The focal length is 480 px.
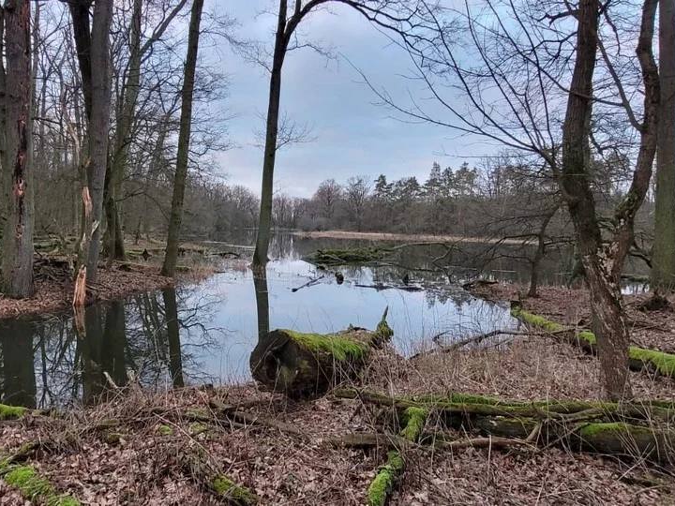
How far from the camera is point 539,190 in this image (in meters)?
11.0

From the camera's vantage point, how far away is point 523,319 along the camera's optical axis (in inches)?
375

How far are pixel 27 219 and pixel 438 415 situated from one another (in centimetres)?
973

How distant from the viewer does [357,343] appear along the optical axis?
5667 mm

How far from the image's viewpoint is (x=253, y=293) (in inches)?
519

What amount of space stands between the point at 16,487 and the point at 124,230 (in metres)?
28.5

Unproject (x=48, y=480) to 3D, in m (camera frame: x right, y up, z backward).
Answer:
(-1.83, -1.43, -2.87)

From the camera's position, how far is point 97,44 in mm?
10608

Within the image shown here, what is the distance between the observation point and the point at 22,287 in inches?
390

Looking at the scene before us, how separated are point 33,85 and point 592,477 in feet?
41.2

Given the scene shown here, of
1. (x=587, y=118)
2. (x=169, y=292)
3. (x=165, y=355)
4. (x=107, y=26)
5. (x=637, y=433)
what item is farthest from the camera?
(x=169, y=292)

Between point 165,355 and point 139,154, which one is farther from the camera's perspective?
point 139,154

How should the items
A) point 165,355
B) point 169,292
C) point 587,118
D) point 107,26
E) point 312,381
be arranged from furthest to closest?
1. point 169,292
2. point 107,26
3. point 165,355
4. point 312,381
5. point 587,118

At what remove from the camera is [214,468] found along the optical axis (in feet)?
9.75

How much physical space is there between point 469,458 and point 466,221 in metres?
12.1

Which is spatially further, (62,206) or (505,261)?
(505,261)

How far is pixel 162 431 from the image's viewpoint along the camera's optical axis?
3.50m

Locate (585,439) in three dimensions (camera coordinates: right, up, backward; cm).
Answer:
(161, -123, -330)

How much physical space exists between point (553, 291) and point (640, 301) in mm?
3839

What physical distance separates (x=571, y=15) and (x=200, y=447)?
4118 millimetres

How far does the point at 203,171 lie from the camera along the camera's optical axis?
16273 millimetres

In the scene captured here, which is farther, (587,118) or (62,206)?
(62,206)

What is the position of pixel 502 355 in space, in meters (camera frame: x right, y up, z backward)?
(1.98, -1.25, -6.01)
